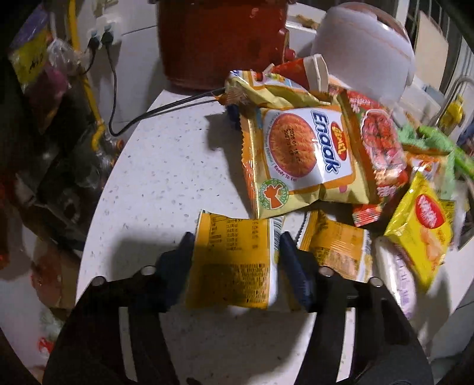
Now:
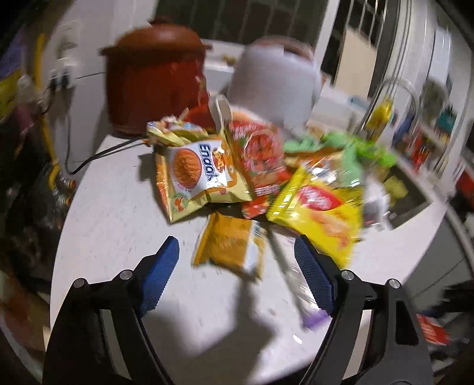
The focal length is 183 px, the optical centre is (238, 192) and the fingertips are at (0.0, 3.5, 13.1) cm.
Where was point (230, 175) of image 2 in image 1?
[351, 165]
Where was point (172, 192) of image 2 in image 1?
[263, 176]
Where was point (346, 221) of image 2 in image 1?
[442, 244]
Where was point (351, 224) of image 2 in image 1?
[444, 246]
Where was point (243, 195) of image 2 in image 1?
[362, 196]
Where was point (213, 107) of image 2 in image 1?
[309, 65]
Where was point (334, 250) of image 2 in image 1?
[426, 276]
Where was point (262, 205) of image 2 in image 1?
[375, 209]
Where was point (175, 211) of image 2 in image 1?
[267, 206]
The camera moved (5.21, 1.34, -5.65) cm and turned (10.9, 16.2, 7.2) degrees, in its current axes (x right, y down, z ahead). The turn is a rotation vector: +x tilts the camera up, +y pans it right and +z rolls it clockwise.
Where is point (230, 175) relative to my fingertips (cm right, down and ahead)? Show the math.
Same point in image 1: (351, 165)
Lens distortion: too large to triangulate
Estimated depth ≈ 18.6 cm
Right of the camera = (x - centre x) · depth / focal length = (230 - 238) · 18.6 / 183 = -0.8 cm
Down from the camera = (y - centre y) · depth / focal length = (175 - 192) · 18.6 / 183 = -1.7 cm
From the fingertips = (right, down, depth) - fingertips = (-0.8, -1.7, 18.6) - (0.0, 3.5, 13.1) = (-0.8, -5.2, 5.5) cm
Between the fingers? no
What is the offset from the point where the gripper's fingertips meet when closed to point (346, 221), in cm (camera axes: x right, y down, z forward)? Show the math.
Same point in image 1: (442, 244)
Lens distortion: too large to triangulate
Estimated depth ≈ 18.8 cm
Right of the camera ≈ 12.9 cm
Down from the camera ≈ 3.5 cm
From the fingertips = (right, down, depth) - fingertips = (12.9, 3.5, 18.8) - (0.0, 3.5, 13.1) = (12.9, 0.0, 5.7) cm
Between the fingers? no
